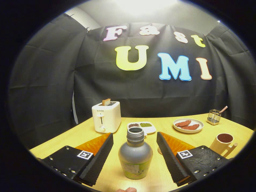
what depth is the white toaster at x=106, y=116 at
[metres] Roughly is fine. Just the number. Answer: 0.36
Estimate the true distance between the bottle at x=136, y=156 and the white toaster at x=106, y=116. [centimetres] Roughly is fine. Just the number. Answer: 28
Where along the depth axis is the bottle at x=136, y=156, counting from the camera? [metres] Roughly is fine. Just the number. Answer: 0.10
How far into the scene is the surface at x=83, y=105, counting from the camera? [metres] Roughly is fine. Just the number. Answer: 0.72
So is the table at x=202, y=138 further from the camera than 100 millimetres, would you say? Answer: yes
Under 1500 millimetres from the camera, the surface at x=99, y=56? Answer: yes
